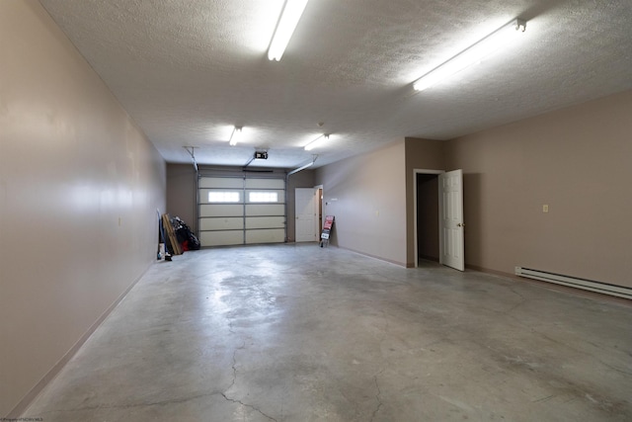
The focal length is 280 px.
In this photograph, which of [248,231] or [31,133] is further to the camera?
[248,231]

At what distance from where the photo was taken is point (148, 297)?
4.03 meters

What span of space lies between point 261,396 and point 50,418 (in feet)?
4.05

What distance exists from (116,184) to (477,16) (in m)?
4.17

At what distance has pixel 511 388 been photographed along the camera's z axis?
1984 millimetres

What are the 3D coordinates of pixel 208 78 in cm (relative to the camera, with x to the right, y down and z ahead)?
(-120, -148, 318)

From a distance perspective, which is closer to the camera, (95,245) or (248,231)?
(95,245)

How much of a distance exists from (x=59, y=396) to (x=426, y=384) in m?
2.51

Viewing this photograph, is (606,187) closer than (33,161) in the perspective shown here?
No

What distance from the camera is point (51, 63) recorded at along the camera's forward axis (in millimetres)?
2127

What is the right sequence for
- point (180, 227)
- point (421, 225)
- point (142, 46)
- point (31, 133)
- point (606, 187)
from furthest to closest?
1. point (180, 227)
2. point (421, 225)
3. point (606, 187)
4. point (142, 46)
5. point (31, 133)

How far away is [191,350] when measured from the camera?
8.33ft

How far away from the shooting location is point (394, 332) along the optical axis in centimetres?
287

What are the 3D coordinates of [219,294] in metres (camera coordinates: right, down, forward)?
(-1.43, 1.23, 4.20)

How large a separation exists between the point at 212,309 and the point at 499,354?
3.07 meters

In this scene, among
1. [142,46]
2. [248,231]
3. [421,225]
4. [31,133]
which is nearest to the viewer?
[31,133]

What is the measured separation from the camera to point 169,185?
9.03 m

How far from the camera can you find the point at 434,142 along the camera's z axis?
620 cm

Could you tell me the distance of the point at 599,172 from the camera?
3.82 m

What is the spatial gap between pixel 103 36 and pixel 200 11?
0.97m

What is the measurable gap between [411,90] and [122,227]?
420cm

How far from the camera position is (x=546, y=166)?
4406 millimetres

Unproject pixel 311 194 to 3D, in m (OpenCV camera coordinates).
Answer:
(-0.17, -0.63, 10.68)
